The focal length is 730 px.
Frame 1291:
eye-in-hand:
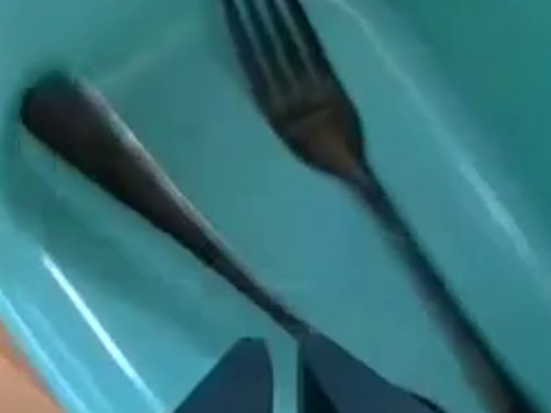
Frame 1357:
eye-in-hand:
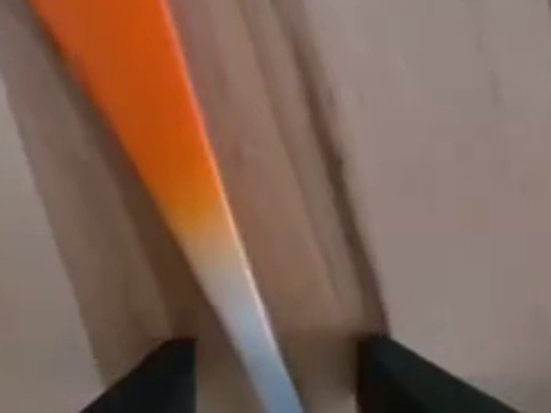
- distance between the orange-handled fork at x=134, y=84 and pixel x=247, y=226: 24 millimeters
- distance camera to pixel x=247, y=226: 101 millimeters
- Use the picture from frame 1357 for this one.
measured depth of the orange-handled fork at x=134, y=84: 93 millimeters
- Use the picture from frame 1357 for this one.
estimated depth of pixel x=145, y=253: 102 millimeters
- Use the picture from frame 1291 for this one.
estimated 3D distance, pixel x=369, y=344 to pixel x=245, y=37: 86 millimeters
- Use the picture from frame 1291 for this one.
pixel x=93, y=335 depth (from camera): 172 millimeters
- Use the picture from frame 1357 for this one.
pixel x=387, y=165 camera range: 101 millimeters
